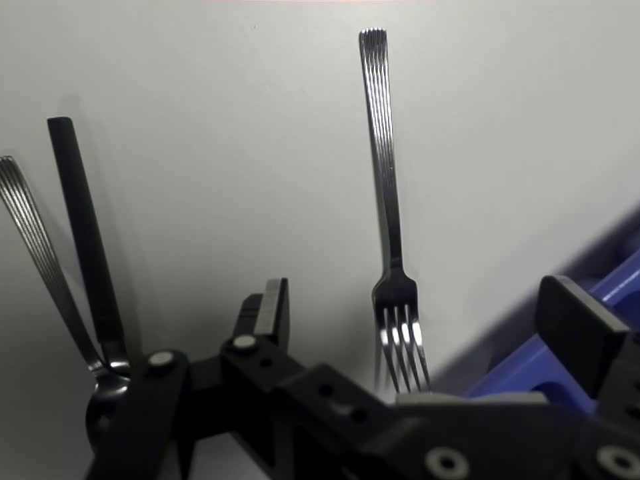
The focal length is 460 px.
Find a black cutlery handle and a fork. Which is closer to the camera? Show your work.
Black cutlery handle: at (61, 127), depth: about 21.2 cm
Fork: at (393, 295), depth: about 26.2 cm
Depths: 21.2 < 26.2
Closer to the camera: black cutlery handle
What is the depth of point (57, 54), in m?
0.213
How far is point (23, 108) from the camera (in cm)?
21.5
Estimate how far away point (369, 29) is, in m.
0.234
